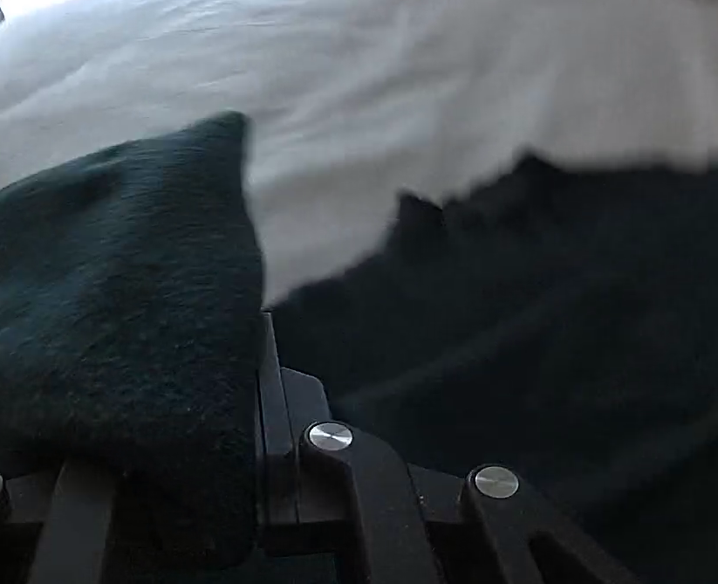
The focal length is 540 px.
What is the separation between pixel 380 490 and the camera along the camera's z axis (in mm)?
78

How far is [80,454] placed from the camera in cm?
7.5

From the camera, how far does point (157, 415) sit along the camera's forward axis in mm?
80

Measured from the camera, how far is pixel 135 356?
8.5 cm

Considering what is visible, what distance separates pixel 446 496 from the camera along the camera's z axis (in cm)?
8.3

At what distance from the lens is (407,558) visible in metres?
0.067

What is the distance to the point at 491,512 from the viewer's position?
7.5 cm

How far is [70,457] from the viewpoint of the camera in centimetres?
7.5

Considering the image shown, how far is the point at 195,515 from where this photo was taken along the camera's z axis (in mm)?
81
